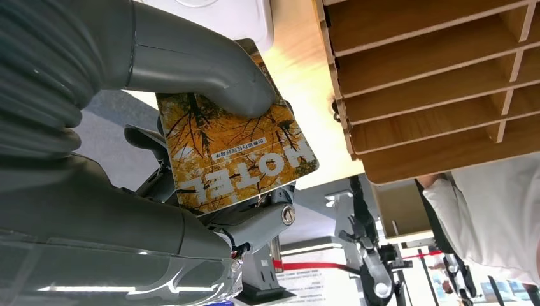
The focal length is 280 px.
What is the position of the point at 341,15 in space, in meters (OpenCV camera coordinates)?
(0.045, -0.088, 0.171)

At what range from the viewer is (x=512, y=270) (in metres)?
0.719

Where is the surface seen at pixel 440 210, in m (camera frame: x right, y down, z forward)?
(0.545, 0.170, 0.865)

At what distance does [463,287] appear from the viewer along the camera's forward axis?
123.91 inches

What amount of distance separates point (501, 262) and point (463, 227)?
11.7 centimetres

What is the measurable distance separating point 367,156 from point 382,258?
1873mm

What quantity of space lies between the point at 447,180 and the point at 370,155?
84.7cm

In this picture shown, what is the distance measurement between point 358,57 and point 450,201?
0.869 metres

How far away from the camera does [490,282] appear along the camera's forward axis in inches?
222.97

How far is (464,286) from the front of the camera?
3147 mm

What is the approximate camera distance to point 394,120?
0.211 meters

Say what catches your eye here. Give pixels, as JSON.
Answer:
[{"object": "orange card printed HOTEL", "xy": [239, 156]}]

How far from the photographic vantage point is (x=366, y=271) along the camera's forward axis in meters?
1.756

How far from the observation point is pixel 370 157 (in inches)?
9.24

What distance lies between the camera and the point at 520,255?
70.2 centimetres
